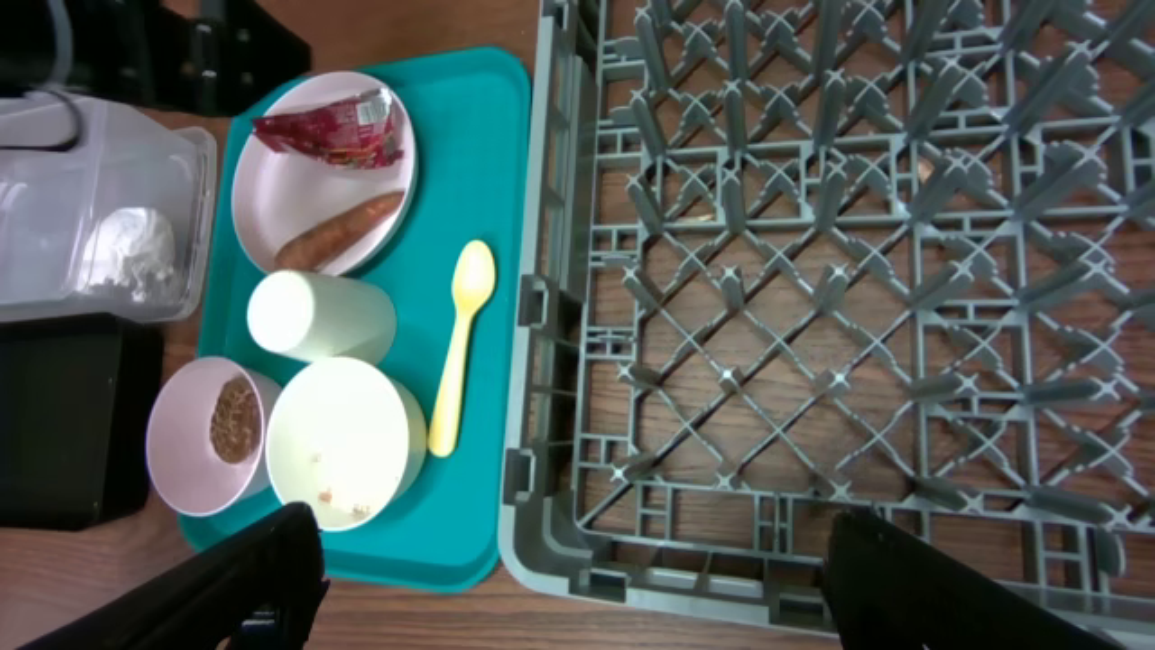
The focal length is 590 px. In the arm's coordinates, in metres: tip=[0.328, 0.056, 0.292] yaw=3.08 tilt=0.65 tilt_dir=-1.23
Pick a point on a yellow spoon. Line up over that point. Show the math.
Yellow spoon: at (475, 277)
Spot straight below the gripper: (706, 451)
Offset right in the image ≈ -0.164 m
Offset up in the image ≈ 0.124 m
Image right, in the arm's axes = (cos(yaw), sin(yaw)) = (cos(3.08), sin(3.08)) = (-0.998, 0.062)
Image up, in the arm's axes = (-sin(yaw), cos(yaw)) = (-0.062, -0.998)
Move = offset right * image right + offset up * image up = -0.164 * (-0.998, 0.062) + 0.124 * (-0.062, -0.998) = (0.156, -0.134) m
New position = tip + move = (0.328, 0.056) + (0.156, -0.134) = (0.484, -0.078) m
Length of the move = sqrt(0.156^2 + (-0.134)^2) = 0.206 m
Lined up before the move (within 0.02 m)? 0.206 >= 0.02, so no
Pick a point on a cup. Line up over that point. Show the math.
Cup: at (322, 316)
Spot straight below the gripper: (706, 451)
Offset right in the image ≈ -0.244 m
Offset up in the image ≈ 0.086 m
Image right, in the arm's axes = (cos(yaw), sin(yaw)) = (cos(3.08), sin(3.08)) = (-0.998, 0.062)
Image up, in the arm's axes = (-sin(yaw), cos(yaw)) = (-0.062, -0.998)
Move = offset right * image right + offset up * image up = -0.244 * (-0.998, 0.062) + 0.086 * (-0.062, -0.998) = (0.238, -0.101) m
New position = tip + move = (0.328, 0.056) + (0.238, -0.101) = (0.566, -0.045) m
Length of the move = sqrt(0.238^2 + (-0.101)^2) = 0.259 m
Lined up before the move (within 0.02 m)? 0.259 >= 0.02, so no
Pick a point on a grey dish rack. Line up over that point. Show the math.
Grey dish rack: at (899, 134)
Spot straight below the gripper: (706, 451)
Offset right in the image ≈ 0.124 m
Offset up in the image ≈ 0.194 m
Image right, in the arm's axes = (cos(yaw), sin(yaw)) = (cos(3.08), sin(3.08)) = (-0.998, 0.062)
Image up, in the arm's axes = (-sin(yaw), cos(yaw)) = (-0.062, -0.998)
Move = offset right * image right + offset up * image up = 0.124 * (-0.998, 0.062) + 0.194 * (-0.062, -0.998) = (-0.136, -0.186) m
New position = tip + move = (0.328, 0.056) + (-0.136, -0.186) = (0.192, -0.130) m
Length of the move = sqrt((-0.136)^2 + (-0.186)^2) = 0.230 m
Lined up before the move (within 0.02 m)? 0.230 >= 0.02, so no
